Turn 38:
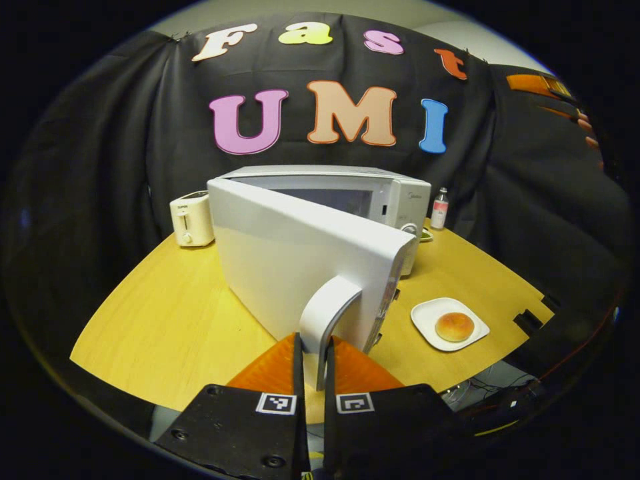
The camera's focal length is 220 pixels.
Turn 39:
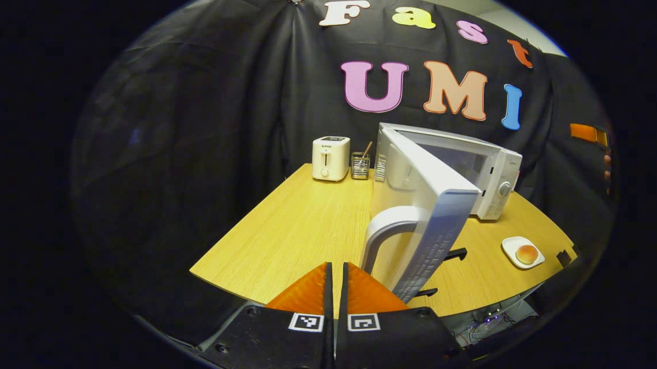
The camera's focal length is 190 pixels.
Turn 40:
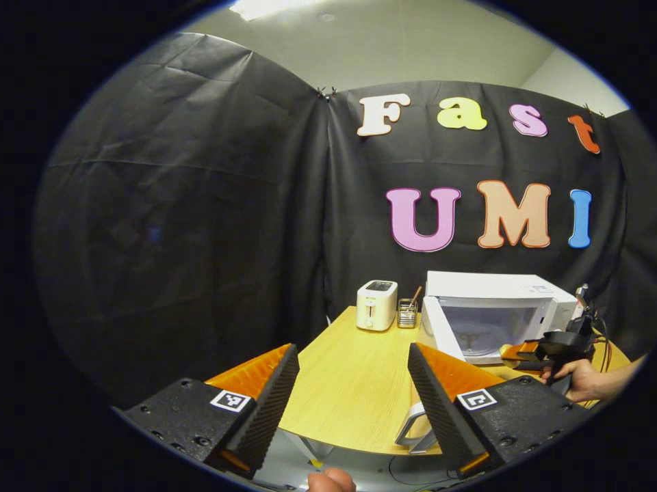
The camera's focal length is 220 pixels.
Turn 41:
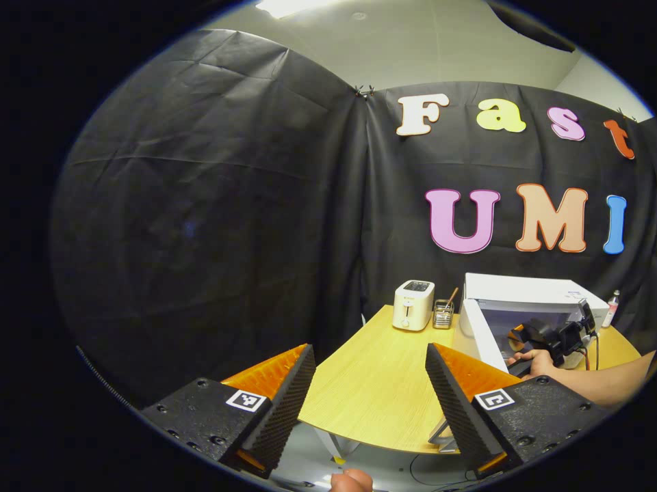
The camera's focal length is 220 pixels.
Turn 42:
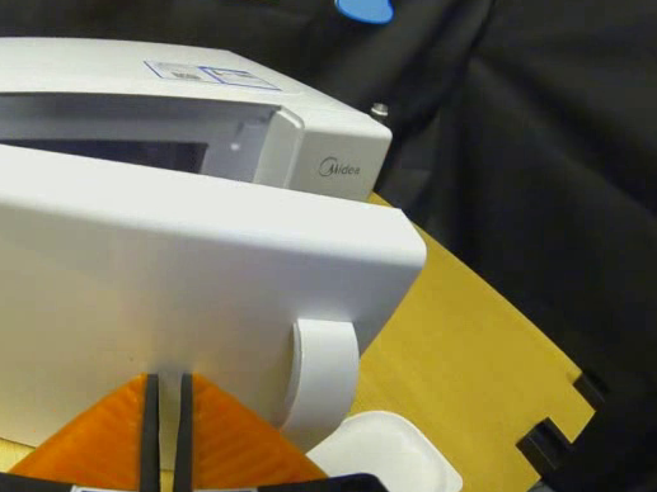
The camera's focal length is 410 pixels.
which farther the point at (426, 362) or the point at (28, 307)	The point at (426, 362)
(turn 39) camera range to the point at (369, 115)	73.5 centimeters
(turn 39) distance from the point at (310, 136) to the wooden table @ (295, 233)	59.3 centimeters
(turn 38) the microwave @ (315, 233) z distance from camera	13.9 centimeters
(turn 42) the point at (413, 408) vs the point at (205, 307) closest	The point at (205, 307)
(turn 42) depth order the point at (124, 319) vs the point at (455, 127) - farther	The point at (455, 127)
